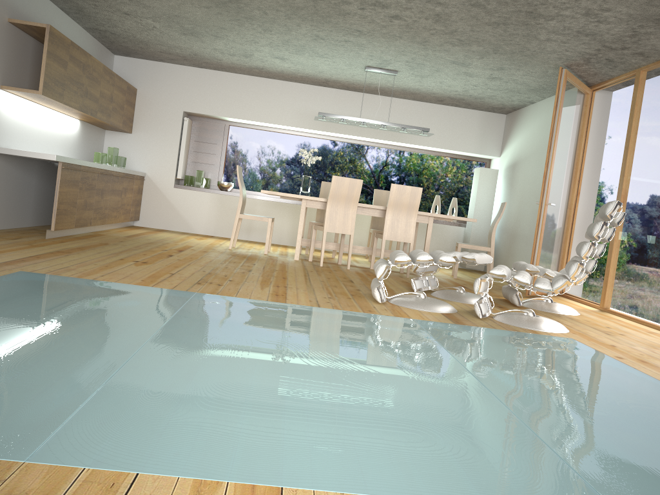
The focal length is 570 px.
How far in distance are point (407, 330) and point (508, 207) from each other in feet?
17.7

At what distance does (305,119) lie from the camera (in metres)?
8.61

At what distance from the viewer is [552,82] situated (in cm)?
663

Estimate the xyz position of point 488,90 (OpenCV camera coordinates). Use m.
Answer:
(2.06, -1.82, 7.45)

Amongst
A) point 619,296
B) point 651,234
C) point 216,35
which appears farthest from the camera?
point 216,35

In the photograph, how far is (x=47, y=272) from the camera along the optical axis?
3697 mm

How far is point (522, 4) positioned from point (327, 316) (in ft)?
9.64

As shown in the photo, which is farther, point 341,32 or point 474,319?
point 341,32

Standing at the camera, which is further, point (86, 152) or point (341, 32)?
point (86, 152)

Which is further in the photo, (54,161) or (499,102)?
(499,102)

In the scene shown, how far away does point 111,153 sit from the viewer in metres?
7.41

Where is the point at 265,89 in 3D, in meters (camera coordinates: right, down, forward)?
(-0.96, -2.10, 8.55)

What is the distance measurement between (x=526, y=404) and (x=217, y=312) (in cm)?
168

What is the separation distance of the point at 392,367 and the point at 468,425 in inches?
25.1

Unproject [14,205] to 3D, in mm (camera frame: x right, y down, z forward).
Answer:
(-3270, -260, 5922)

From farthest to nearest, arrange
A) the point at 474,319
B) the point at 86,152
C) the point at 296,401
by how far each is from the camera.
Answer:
the point at 86,152 → the point at 474,319 → the point at 296,401

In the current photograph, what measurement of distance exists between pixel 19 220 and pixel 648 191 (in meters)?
6.31

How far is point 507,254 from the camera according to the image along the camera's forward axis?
806 cm

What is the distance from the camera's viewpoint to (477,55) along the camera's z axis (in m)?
6.00

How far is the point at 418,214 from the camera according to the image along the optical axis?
6.67 meters

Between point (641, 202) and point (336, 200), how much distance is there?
3035 millimetres

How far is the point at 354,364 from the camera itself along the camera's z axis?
8.15 ft

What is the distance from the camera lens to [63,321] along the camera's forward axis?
253 centimetres
